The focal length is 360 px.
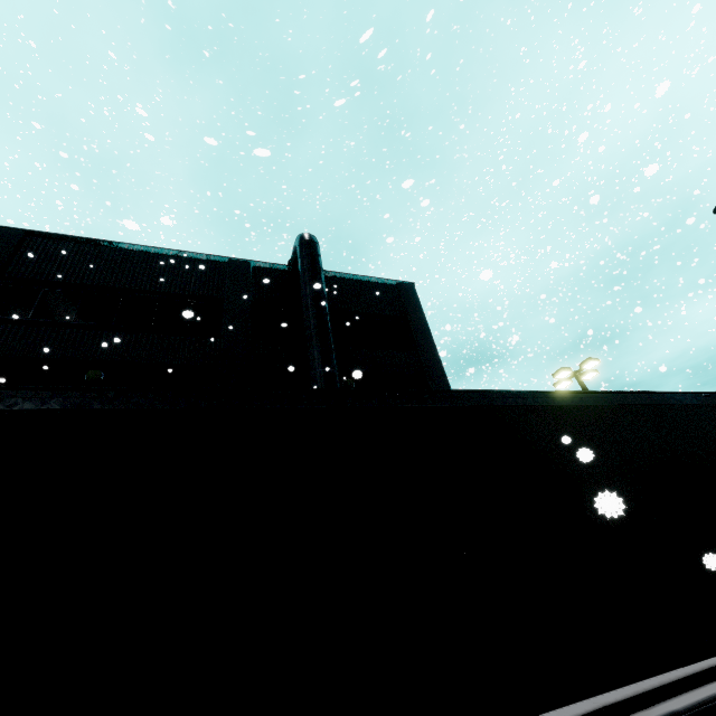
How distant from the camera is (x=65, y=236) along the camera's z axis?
13.5 meters

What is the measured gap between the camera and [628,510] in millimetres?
4031

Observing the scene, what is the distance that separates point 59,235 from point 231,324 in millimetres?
7282

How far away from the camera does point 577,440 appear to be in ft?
14.7

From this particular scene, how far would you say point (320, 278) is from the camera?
45.6 feet

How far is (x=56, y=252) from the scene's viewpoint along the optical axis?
1320 centimetres

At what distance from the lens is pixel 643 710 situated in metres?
5.58

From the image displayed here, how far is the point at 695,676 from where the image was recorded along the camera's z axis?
20.2 ft

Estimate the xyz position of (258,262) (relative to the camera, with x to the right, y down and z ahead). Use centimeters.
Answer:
(-436, -422, 1578)

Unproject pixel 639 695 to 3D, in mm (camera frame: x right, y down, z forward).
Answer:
(4504, 5399, 5730)

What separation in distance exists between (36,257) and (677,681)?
66.6ft

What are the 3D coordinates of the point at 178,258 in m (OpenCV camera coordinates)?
(-7.42, -4.09, 14.80)

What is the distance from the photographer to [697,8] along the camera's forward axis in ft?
23.0

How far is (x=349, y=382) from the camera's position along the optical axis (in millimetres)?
13398
